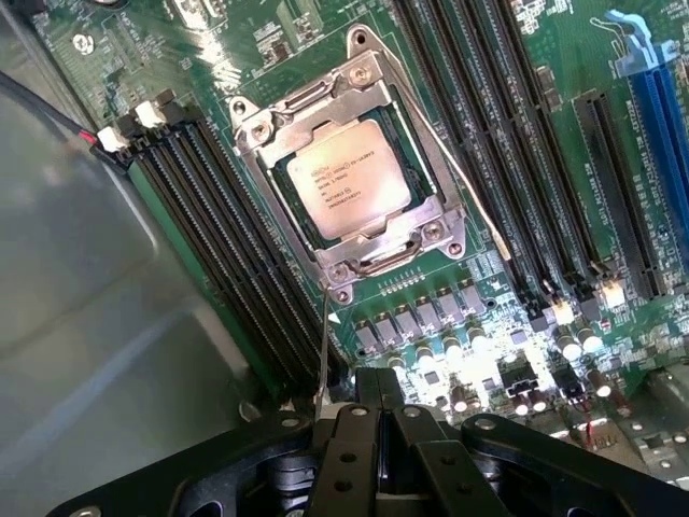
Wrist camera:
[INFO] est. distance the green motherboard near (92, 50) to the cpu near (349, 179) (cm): 12.2
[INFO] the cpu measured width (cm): 4.4
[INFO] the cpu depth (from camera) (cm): 17.6
